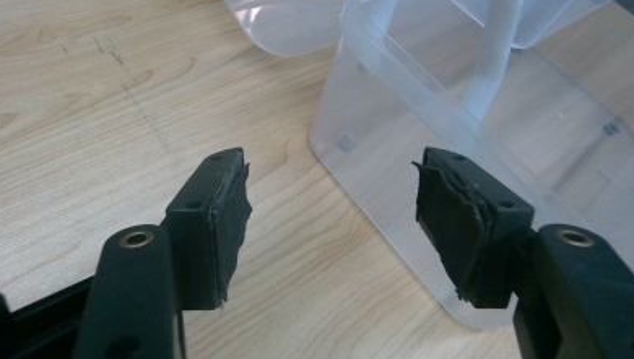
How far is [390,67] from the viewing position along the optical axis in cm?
15.2

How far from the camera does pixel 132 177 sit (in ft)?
0.66

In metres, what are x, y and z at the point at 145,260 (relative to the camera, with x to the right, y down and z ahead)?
(-0.032, 0.015, 0.064)

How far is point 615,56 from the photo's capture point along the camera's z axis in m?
0.43

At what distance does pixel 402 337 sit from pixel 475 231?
0.14 m

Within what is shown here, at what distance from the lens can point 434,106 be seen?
0.474 feet

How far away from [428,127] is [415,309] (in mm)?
112

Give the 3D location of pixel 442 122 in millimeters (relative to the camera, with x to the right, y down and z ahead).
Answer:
(51, -23, 145)

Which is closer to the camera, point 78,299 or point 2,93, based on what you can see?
point 78,299

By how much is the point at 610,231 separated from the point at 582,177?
0.156 ft

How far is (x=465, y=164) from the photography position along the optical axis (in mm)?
98

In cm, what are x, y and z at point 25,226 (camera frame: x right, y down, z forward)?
(-14.8, 2.4, 17.5)

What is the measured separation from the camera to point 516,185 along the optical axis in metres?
0.12

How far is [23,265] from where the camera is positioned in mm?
166

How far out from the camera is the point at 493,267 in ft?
0.26

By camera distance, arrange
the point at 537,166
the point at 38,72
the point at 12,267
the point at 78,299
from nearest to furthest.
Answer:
the point at 78,299 → the point at 12,267 → the point at 38,72 → the point at 537,166

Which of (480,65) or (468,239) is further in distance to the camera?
(480,65)

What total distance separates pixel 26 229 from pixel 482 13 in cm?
23.2

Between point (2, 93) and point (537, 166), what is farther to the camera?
point (537, 166)

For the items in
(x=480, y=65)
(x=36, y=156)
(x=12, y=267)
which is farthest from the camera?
(x=36, y=156)

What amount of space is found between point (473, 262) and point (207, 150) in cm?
18.1

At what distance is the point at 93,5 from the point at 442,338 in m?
0.33

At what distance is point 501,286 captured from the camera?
8.2cm
